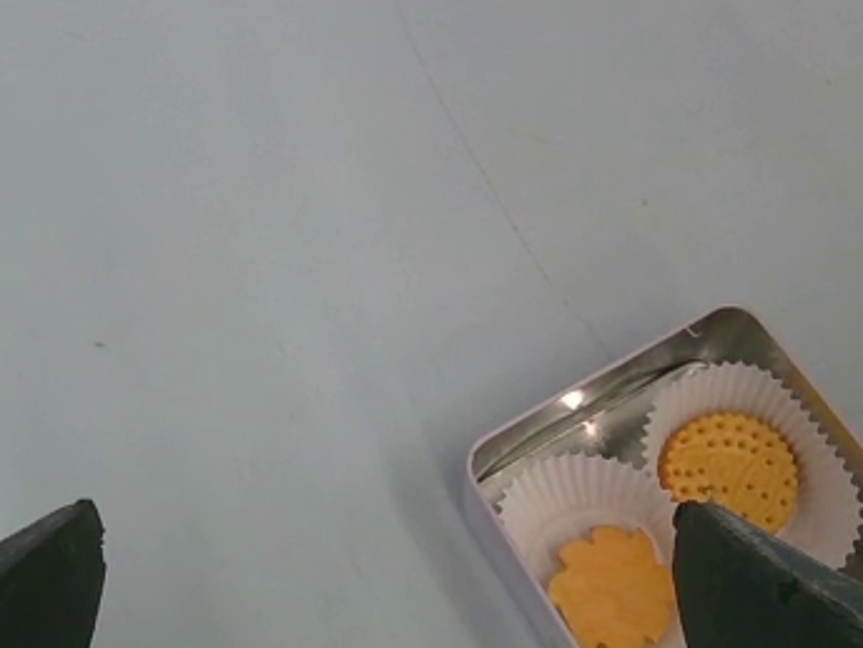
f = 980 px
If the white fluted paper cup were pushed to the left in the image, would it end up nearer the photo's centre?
yes

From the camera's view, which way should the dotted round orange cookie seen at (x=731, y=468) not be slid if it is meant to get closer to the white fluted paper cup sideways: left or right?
right

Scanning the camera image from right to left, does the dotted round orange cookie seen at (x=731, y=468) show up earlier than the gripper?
yes

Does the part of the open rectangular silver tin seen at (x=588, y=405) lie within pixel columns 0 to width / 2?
no

